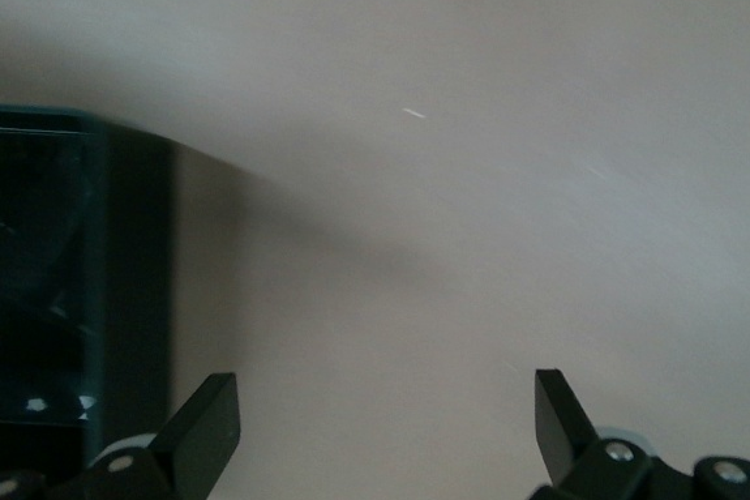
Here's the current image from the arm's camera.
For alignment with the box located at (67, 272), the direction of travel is left.
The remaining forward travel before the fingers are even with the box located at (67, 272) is 7.5 in.
